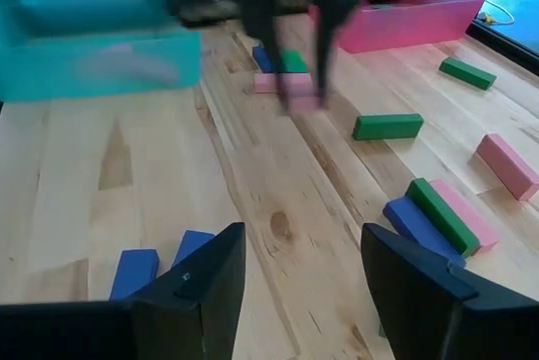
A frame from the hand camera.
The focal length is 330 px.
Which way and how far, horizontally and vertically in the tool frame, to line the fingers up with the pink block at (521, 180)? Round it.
Right 9 inches and down 2 inches

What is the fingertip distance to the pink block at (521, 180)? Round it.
12 inches

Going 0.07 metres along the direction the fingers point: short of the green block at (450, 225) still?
Yes

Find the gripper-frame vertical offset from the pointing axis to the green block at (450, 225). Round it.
Down 3 inches

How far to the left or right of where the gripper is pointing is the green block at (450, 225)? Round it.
Right 5 inches

